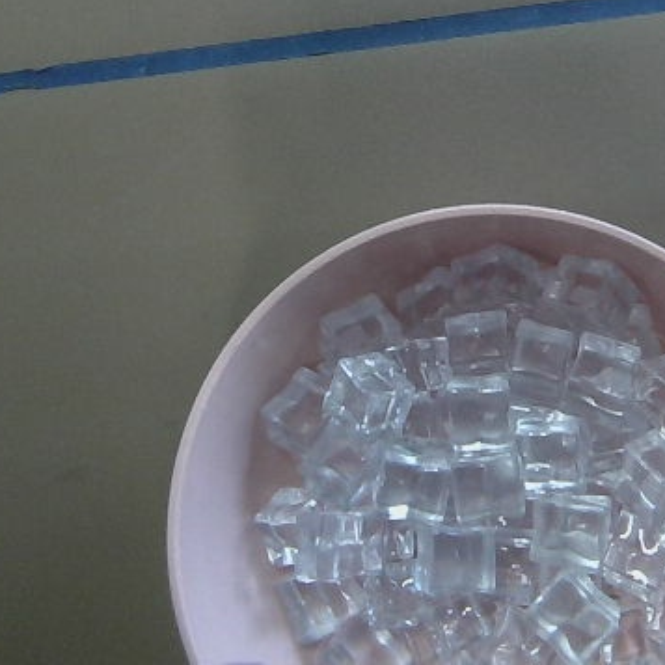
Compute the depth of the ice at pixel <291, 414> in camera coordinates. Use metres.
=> 0.314m.
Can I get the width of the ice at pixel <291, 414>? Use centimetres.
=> 2.0cm.
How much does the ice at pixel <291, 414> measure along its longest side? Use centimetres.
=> 2.8cm.
